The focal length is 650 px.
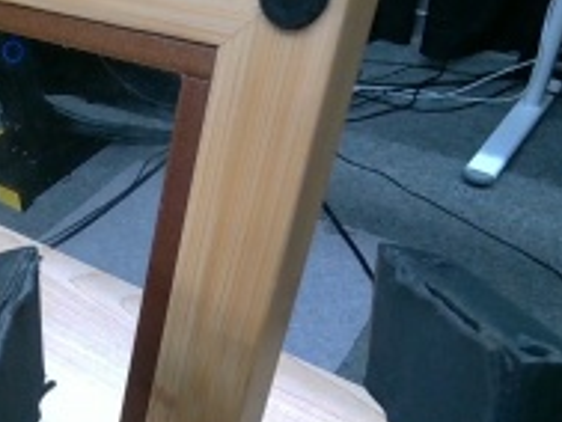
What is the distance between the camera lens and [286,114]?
3.18 inches

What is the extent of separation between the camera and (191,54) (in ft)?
0.278

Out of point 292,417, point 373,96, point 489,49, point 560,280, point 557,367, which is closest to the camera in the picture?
point 557,367

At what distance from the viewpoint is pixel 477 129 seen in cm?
178.2

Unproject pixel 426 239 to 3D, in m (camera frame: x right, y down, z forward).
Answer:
(0.298, 0.062, 1.457)

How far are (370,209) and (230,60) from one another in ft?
4.792

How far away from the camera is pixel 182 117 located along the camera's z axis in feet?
0.282

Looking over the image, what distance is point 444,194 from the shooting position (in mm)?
1572

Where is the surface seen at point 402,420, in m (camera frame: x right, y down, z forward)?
(0.017, 0.030, 0.096)

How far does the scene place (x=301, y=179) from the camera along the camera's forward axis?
0.081 meters

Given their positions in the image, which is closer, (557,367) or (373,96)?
(557,367)

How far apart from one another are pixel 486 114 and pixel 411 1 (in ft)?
1.478

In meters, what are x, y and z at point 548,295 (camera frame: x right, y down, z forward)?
(0.496, 0.164, 1.342)

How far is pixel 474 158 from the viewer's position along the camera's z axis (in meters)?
1.611

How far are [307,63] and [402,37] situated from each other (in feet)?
7.020

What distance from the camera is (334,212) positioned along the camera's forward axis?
1515 millimetres

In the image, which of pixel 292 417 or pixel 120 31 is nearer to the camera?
pixel 120 31

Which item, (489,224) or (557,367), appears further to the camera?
(489,224)

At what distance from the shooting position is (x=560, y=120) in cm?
182.1

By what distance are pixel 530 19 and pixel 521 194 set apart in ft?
2.064

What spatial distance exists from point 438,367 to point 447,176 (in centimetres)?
158.2

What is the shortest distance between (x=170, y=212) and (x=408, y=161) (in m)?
1.619

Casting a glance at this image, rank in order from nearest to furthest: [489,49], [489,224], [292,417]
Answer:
[292,417] < [489,224] < [489,49]
